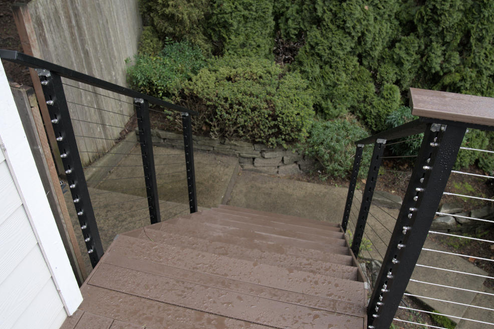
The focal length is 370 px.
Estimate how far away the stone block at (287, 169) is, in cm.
533.6
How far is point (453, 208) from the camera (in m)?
4.898
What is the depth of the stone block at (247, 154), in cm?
512.1
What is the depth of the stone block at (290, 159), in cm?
527.3
